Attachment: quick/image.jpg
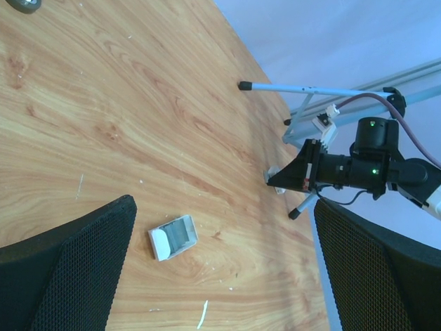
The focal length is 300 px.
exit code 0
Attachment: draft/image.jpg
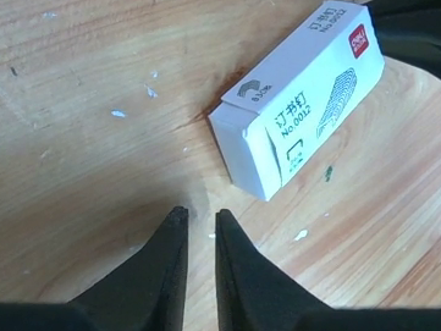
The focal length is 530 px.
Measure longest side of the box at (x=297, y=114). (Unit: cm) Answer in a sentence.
Along its longest axis, the box at (x=297, y=114) measures 6.5 centimeters.
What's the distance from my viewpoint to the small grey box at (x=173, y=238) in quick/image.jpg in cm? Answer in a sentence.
The distance between the lens and the small grey box at (x=173, y=238) in quick/image.jpg is 30.7 centimeters.
